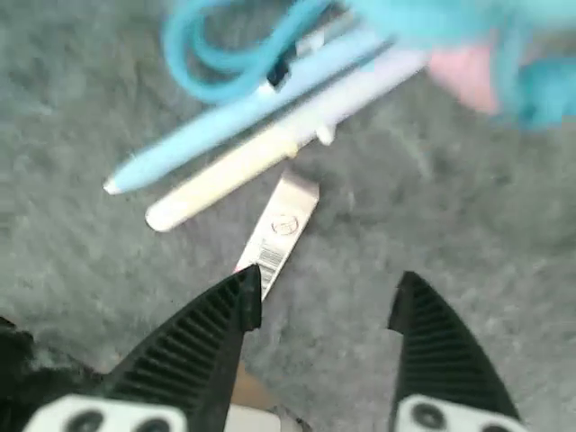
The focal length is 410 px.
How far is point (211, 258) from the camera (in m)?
0.179
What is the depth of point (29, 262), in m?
0.181
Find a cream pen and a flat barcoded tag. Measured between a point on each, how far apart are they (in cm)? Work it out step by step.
Cream pen: pixel (220, 185), depth ~ 15.7 cm
Flat barcoded tag: pixel (274, 233), depth ~ 16.5 cm
Offset in the image plane ~ 2.8 cm
Depth offset = 16.5 - 15.7 = 0.8 cm
Distance = sqrt(offset in the image plane**2 + depth offset**2) = sqrt(2.8**2 + 0.8**2) = 2.9 cm
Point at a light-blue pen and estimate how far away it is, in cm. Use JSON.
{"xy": [244, 117], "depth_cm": 14.9}
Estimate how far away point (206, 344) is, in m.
0.099
